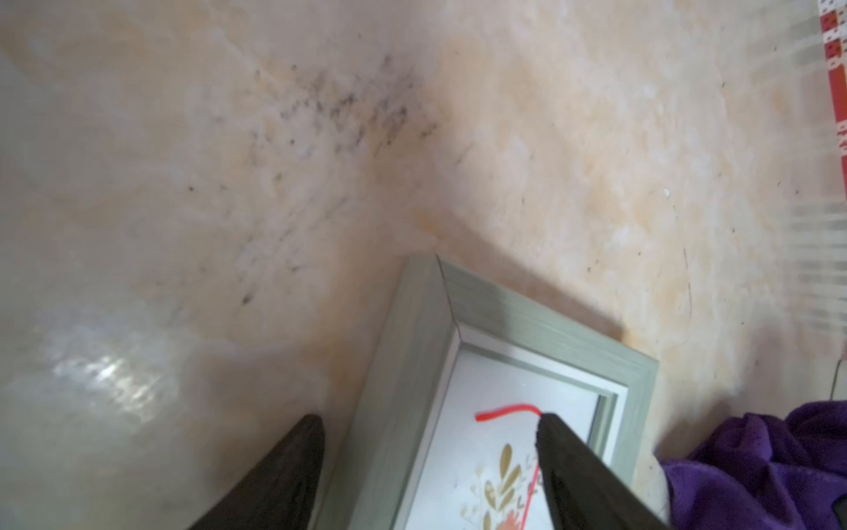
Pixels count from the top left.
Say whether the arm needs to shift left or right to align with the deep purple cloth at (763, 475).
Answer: right
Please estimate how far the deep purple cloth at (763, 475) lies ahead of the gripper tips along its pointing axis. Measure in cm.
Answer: about 5.0 cm
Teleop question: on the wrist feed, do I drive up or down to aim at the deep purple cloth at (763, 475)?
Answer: down
